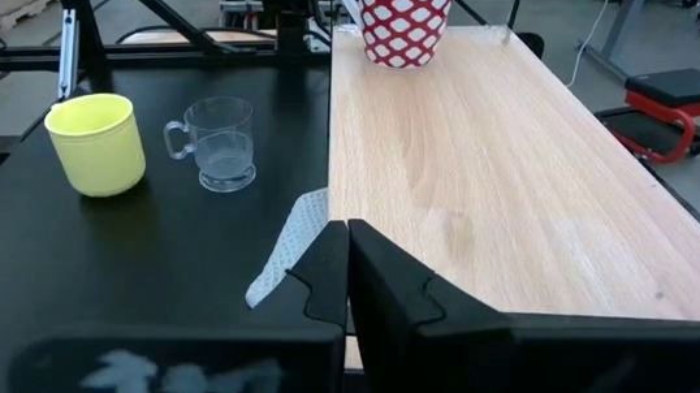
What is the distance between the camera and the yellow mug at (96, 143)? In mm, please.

421 mm or so.

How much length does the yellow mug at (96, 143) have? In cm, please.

I'd say 11.6 cm.

